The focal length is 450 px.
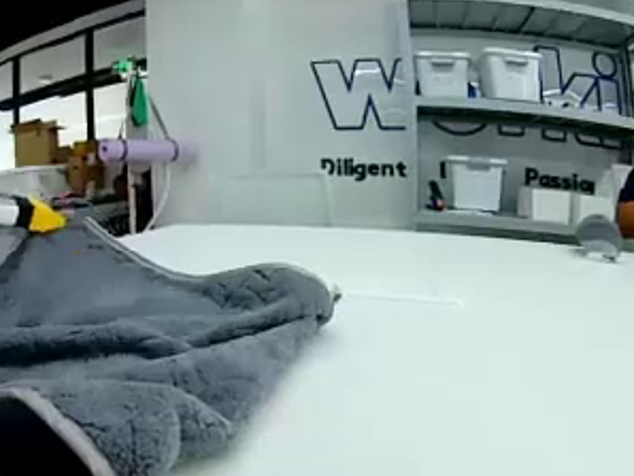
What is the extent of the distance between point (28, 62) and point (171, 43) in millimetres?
2143

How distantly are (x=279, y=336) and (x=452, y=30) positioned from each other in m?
3.013

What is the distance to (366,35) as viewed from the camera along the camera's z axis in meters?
2.927

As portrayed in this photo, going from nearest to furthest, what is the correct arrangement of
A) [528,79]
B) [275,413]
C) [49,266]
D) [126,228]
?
1. [275,413]
2. [49,266]
3. [528,79]
4. [126,228]

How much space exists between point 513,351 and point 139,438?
0.312 m

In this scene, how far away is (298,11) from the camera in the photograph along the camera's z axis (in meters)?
2.943

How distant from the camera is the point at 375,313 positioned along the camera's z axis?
0.445m

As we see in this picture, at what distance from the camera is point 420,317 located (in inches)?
17.00

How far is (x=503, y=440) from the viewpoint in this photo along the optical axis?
219 mm

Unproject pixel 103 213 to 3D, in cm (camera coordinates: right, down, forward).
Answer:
(-127.8, -16.9, 247.6)

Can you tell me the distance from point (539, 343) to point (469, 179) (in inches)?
88.74

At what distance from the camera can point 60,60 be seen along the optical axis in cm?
369.1

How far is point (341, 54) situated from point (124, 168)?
169.8 centimetres

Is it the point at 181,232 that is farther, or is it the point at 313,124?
the point at 313,124

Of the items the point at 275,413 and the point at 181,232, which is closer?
the point at 275,413

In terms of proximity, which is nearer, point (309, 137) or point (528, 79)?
point (528, 79)

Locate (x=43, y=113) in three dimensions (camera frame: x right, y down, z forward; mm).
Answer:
(-2677, -1357, 3791)

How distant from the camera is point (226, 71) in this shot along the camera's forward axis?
9.609ft

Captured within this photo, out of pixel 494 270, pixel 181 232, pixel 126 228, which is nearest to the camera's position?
pixel 494 270

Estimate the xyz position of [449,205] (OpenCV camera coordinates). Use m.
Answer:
(0.789, -0.203, 2.556)

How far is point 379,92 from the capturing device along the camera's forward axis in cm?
297.3

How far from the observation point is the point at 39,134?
250.9 centimetres

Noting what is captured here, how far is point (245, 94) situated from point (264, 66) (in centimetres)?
28.1
